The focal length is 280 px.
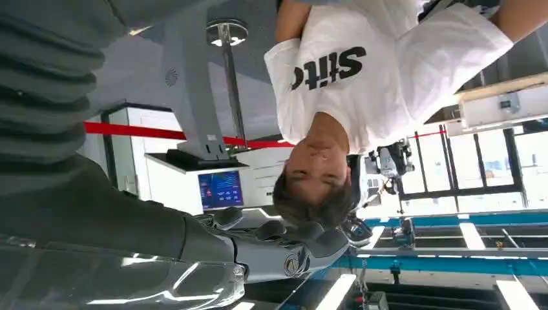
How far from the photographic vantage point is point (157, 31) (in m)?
1.977

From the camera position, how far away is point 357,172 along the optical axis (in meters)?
1.909

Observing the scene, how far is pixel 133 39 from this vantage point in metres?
2.031
